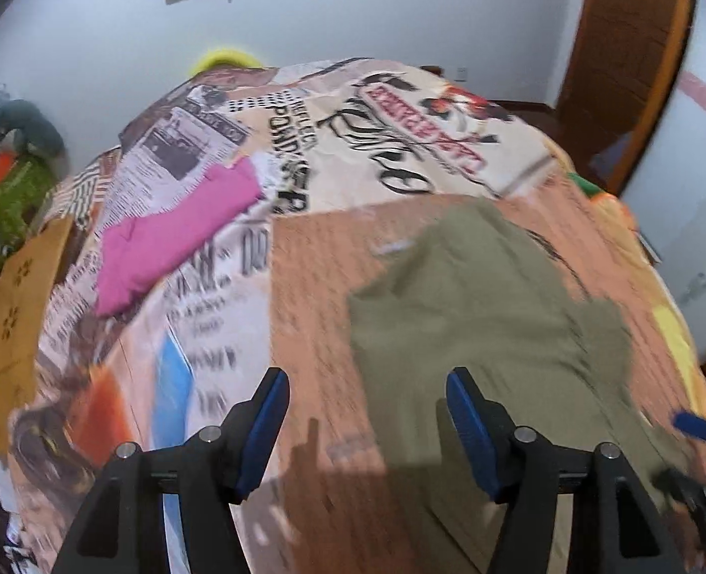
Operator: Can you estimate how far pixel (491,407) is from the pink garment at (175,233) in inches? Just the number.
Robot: 13.6
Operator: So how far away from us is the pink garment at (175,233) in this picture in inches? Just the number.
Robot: 12.0
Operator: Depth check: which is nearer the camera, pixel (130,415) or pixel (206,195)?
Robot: pixel (130,415)
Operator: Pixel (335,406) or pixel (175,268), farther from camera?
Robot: pixel (175,268)
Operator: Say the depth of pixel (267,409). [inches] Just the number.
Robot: 3.5
